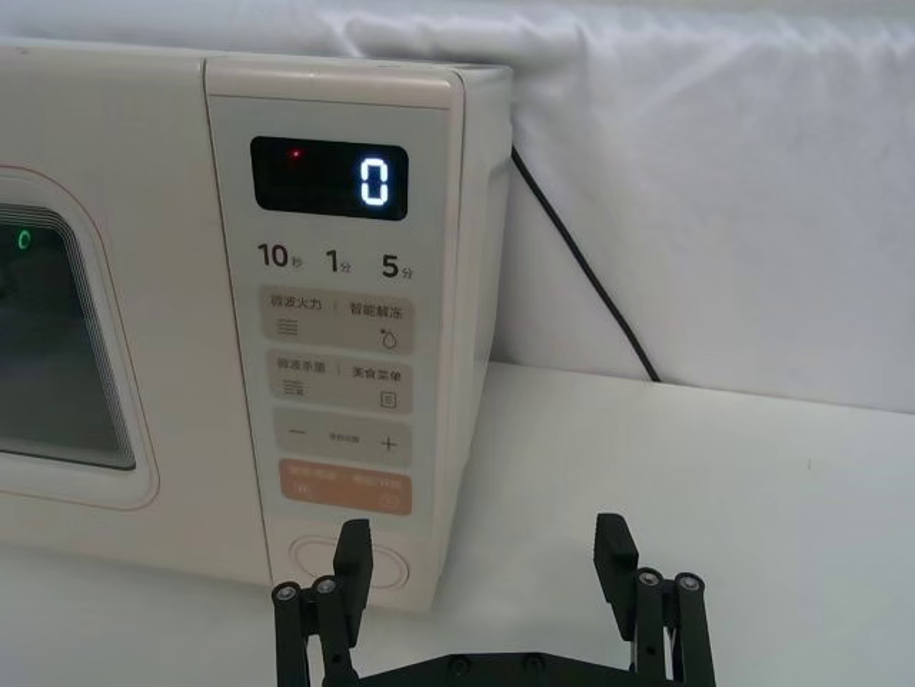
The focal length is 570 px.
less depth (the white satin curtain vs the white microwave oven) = white microwave oven
